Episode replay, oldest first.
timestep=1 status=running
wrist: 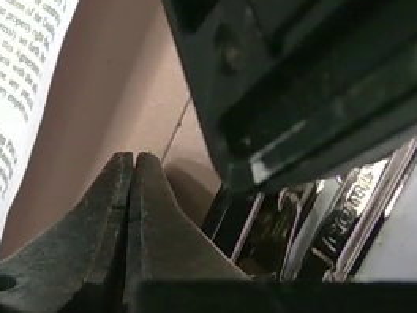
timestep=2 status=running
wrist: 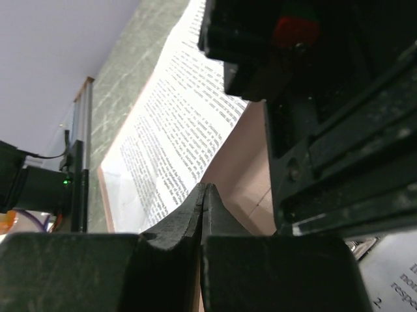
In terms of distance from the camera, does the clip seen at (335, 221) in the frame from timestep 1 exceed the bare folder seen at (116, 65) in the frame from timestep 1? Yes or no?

no

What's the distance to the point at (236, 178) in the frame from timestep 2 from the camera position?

6.1 inches

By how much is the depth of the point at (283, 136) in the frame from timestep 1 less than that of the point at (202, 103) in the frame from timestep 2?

6.1 inches

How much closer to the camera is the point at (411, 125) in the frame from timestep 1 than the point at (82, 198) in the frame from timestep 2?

12.2 inches

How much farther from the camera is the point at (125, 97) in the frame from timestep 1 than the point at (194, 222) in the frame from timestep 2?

2.9 inches

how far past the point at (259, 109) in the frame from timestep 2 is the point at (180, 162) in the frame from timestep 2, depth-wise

1.8 inches

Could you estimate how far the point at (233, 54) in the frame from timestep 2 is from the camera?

1.7 inches

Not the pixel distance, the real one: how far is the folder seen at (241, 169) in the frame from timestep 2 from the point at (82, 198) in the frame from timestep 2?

11.3 inches

